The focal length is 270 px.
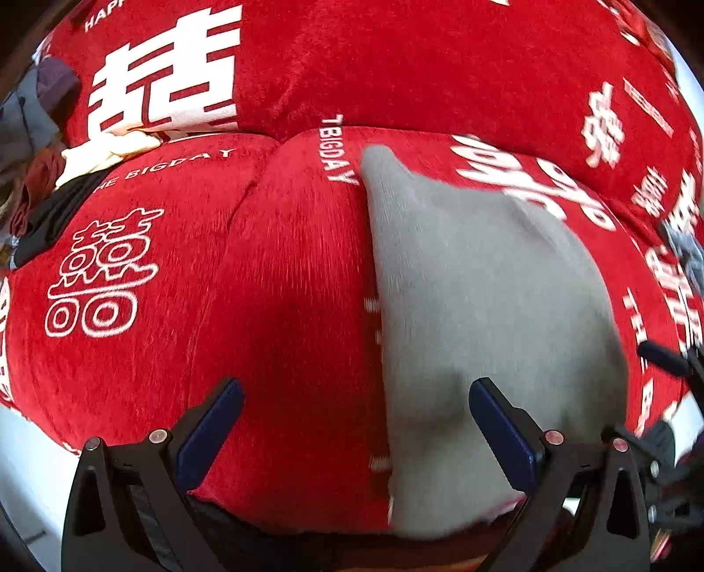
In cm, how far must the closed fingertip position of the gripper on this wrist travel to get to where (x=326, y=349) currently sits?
5.4

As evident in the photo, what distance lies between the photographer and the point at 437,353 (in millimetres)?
131

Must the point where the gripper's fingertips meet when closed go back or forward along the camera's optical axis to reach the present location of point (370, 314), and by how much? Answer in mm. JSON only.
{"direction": "forward", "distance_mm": 61}

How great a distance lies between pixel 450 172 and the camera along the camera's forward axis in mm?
318

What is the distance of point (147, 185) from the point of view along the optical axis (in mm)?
269

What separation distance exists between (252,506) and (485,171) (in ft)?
1.523

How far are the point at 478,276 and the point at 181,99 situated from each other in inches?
19.64

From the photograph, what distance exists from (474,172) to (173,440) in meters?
0.414

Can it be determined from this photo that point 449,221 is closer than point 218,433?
No

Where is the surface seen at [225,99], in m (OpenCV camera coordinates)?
(-0.205, -0.319, 0.316)

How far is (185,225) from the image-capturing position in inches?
9.59

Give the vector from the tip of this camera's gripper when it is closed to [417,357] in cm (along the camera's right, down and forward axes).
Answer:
(3.3, -0.5, 0.2)

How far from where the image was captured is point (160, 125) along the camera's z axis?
0.312 m

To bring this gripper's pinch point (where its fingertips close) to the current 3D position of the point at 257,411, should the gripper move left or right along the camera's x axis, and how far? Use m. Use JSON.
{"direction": "left", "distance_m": 0.063}

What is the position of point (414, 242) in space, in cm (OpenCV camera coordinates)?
(3.8, -3.4, 16.2)

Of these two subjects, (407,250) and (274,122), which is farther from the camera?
(274,122)

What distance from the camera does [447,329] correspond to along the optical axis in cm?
13.6

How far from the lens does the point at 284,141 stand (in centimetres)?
40.3

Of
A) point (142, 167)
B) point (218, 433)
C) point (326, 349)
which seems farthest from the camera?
point (142, 167)

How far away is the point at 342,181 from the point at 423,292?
0.190m

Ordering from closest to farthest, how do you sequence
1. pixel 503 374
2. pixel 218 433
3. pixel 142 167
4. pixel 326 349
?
1. pixel 218 433
2. pixel 503 374
3. pixel 326 349
4. pixel 142 167

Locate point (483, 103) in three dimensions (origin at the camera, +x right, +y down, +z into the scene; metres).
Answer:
(0.216, -0.320, 0.324)

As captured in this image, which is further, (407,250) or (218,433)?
(407,250)

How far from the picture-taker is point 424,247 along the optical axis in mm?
160

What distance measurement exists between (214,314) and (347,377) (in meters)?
0.120

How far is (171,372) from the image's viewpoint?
0.572 feet

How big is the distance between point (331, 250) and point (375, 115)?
298mm
